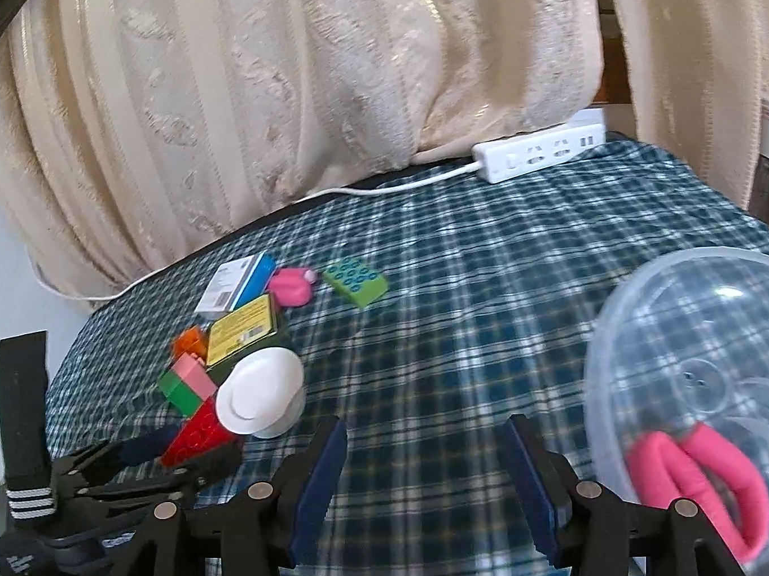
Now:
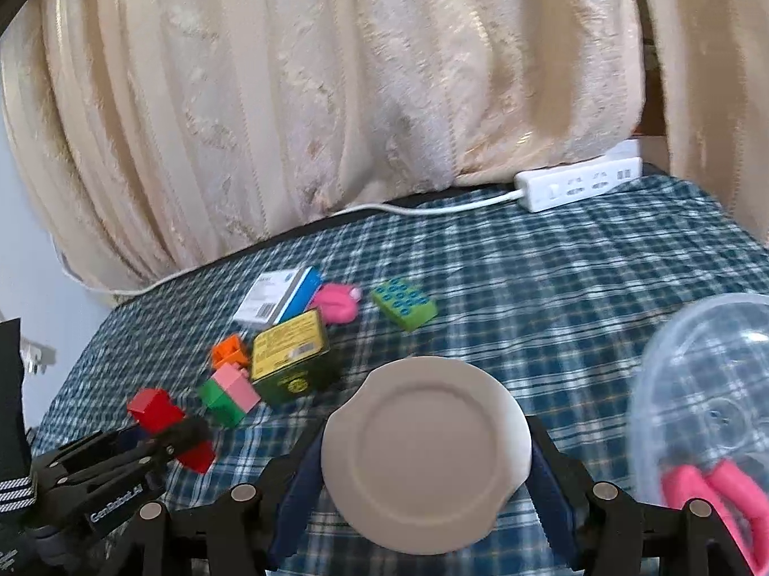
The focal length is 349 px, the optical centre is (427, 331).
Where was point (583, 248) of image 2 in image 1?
[542, 214]
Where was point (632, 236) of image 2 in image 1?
[595, 200]
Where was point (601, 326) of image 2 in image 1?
[559, 289]
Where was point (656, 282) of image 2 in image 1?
[620, 243]
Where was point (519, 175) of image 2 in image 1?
[476, 147]
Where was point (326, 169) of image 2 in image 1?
[285, 156]
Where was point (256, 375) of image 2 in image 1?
[210, 362]
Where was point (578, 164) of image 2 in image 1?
[537, 132]
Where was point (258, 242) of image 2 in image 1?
[224, 235]
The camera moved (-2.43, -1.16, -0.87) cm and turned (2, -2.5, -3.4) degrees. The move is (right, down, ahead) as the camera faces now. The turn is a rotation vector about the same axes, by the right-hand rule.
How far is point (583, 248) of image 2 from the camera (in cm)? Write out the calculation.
In image 1: (542, 214)
Lens distortion: too large to triangulate
Depth ≈ 30.4 cm
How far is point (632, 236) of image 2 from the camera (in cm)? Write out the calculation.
In image 1: (595, 200)
Lens distortion: too large to triangulate
Depth ≈ 30.2 cm
